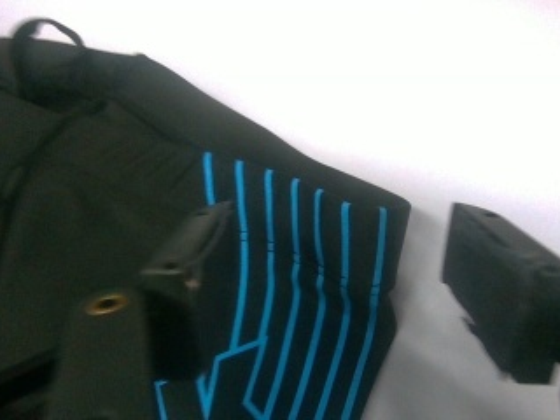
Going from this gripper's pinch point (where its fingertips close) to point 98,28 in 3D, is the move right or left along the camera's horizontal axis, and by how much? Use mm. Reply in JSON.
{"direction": "left", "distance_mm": 123}

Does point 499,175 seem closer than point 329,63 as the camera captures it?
Yes

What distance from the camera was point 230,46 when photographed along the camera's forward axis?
0.199 meters

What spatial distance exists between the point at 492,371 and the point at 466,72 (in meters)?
0.121

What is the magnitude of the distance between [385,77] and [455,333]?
0.366 ft

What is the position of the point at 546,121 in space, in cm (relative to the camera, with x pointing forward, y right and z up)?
(13.8, 10.2, 3.4)

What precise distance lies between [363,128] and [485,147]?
47 mm

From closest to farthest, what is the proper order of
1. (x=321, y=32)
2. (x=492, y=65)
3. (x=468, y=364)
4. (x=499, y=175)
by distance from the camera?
(x=468, y=364) < (x=499, y=175) < (x=492, y=65) < (x=321, y=32)

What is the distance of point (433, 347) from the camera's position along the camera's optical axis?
109 mm

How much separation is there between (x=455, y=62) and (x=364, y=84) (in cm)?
4.1

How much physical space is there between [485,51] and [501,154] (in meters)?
0.058

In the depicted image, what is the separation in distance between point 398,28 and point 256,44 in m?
0.071

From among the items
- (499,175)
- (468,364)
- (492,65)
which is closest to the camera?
(468,364)

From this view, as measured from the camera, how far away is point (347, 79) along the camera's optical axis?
17.1cm

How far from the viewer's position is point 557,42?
157 mm

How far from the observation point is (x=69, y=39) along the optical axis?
0.233 meters

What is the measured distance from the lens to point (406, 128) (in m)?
0.150

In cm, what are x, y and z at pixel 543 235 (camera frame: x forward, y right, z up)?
(11.7, 8.5, -0.8)

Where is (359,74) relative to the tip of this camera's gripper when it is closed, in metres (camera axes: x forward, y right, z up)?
(0.059, 0.021, 0.068)

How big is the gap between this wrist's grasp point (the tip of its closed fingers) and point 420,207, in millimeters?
41

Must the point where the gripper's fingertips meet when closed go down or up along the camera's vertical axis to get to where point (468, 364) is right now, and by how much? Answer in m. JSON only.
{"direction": "down", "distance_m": 0.038}

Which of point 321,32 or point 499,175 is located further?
point 321,32

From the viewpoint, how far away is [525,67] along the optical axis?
0.504 feet

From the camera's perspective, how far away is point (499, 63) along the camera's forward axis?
0.158 metres

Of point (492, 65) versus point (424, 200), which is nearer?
point (424, 200)

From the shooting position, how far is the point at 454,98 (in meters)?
0.153

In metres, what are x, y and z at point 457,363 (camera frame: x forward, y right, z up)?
(0.105, 0.051, -0.044)
